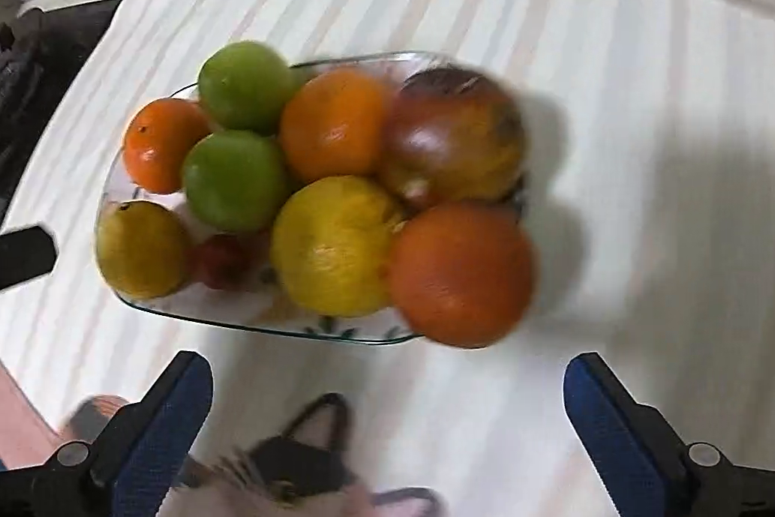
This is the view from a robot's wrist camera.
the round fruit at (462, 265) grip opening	2.0 inches
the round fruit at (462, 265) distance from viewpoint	5.8 inches
